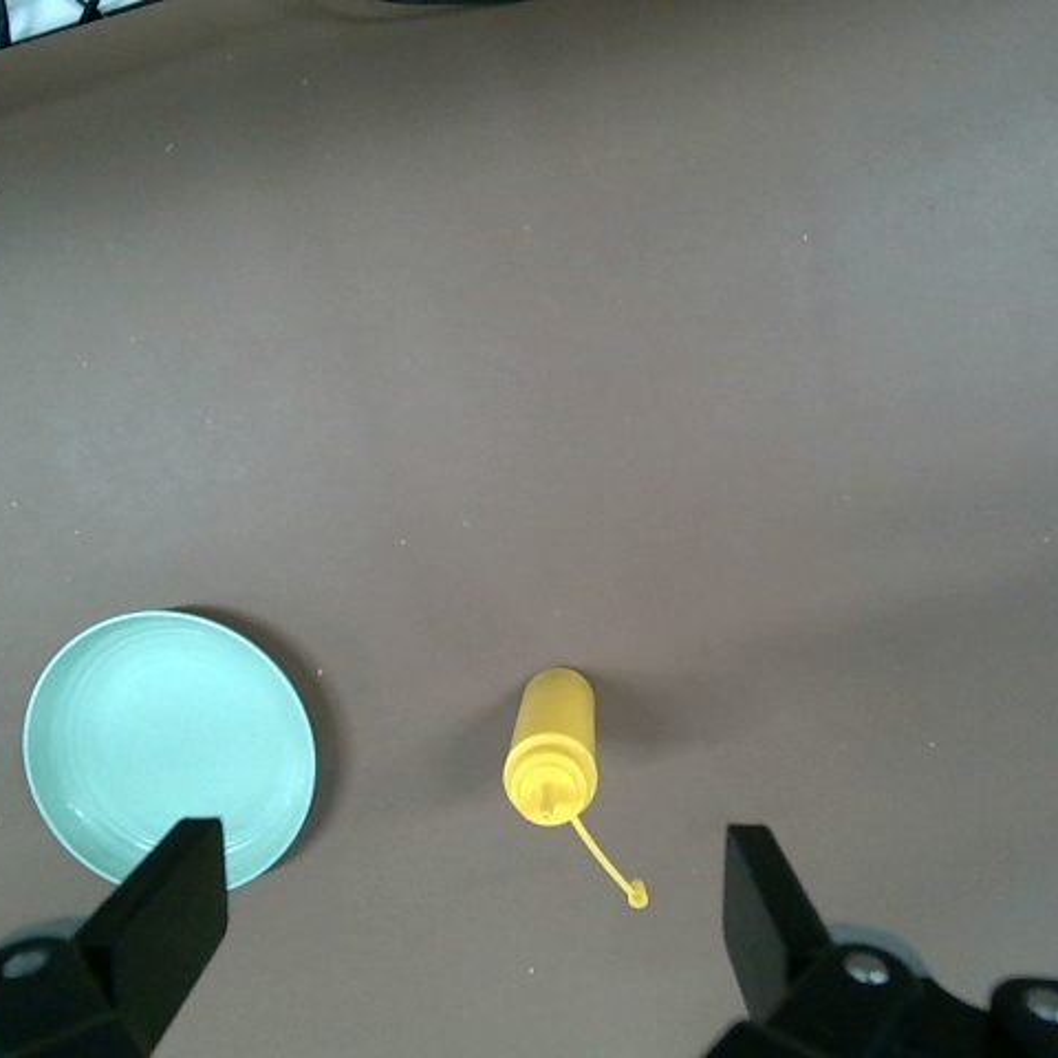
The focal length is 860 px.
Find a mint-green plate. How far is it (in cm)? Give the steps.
Pixel: (164, 717)
Endpoints: (24, 739), (314, 755)
Size in pixels = √((314 - 24)² + (755 - 739)²) = 290 px
True size ≈ 19.6 cm
Distance from the camera = focal length × true size / size in pixels = 860 × 19.6 / 290 = 58.1 cm
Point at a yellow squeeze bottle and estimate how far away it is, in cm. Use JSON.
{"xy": [549, 765], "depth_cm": 42.0}
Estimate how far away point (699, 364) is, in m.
0.54
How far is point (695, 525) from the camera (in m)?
0.55
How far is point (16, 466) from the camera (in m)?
0.57
